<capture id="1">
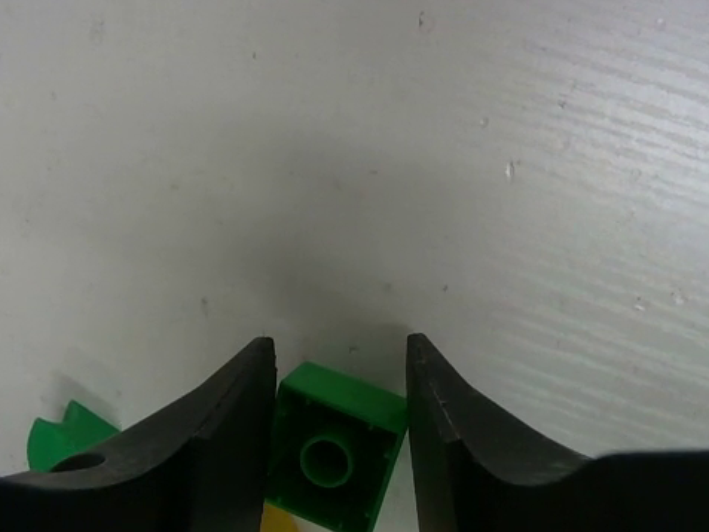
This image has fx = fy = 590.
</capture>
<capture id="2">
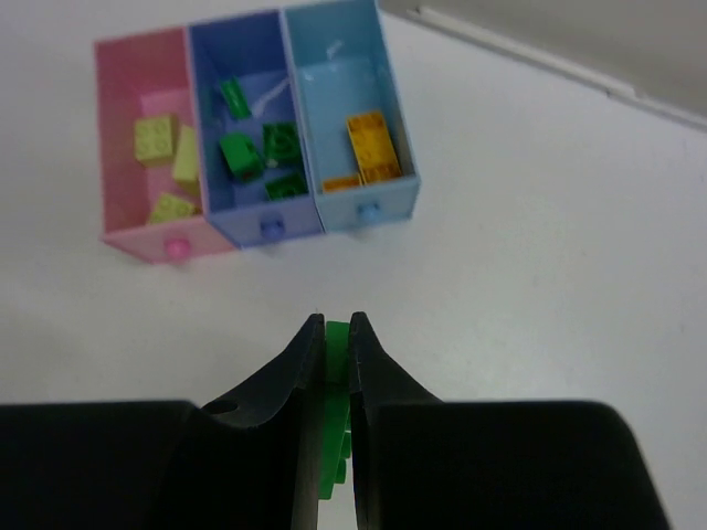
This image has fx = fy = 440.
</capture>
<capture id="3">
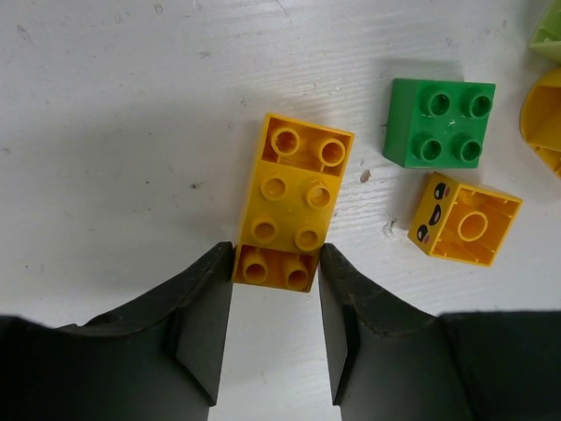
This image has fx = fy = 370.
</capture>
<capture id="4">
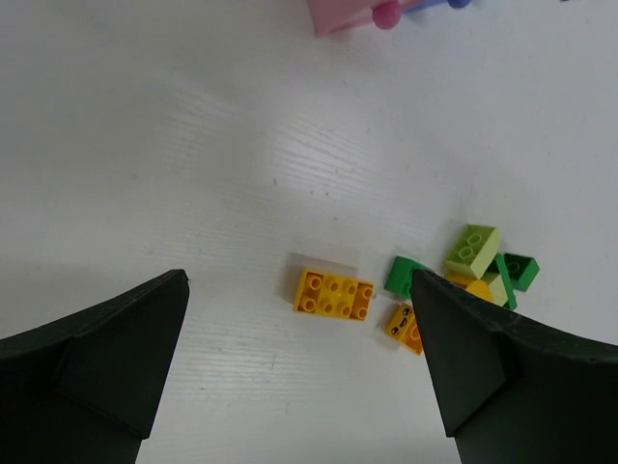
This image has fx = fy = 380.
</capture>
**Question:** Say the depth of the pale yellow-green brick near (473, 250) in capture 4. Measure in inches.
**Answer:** 13.4 inches

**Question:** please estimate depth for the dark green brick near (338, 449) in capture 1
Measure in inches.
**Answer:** 5.7 inches

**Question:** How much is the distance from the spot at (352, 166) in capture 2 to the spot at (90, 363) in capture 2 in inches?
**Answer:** 10.6 inches

